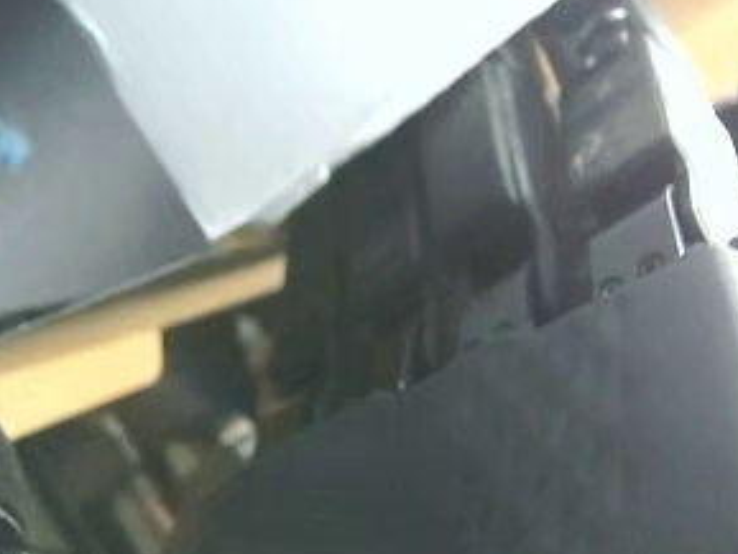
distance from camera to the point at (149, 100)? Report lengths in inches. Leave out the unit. 5.5
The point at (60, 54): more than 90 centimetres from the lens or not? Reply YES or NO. NO
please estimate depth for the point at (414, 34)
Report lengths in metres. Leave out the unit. 0.124
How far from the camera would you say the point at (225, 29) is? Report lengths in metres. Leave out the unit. 0.135
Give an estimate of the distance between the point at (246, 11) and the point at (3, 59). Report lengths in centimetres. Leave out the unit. 25.5
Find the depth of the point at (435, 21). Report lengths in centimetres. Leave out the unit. 12.3
